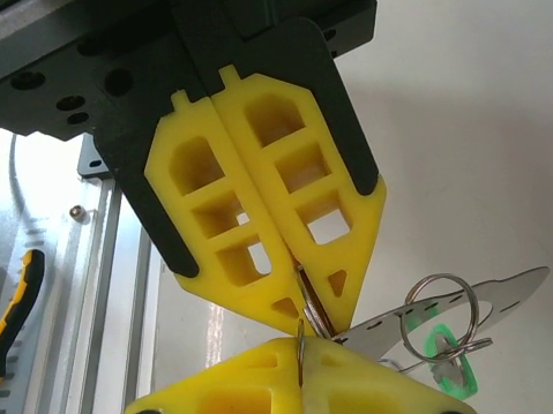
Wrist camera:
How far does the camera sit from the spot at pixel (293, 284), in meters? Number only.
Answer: 0.103
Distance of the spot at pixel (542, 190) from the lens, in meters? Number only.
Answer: 0.284
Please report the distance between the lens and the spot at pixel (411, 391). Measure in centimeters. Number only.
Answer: 6.9
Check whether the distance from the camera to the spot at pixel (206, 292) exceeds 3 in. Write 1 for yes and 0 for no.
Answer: 1
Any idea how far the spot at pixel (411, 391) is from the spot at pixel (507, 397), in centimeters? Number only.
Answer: 21.1
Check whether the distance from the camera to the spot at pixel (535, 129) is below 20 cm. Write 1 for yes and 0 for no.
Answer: 0
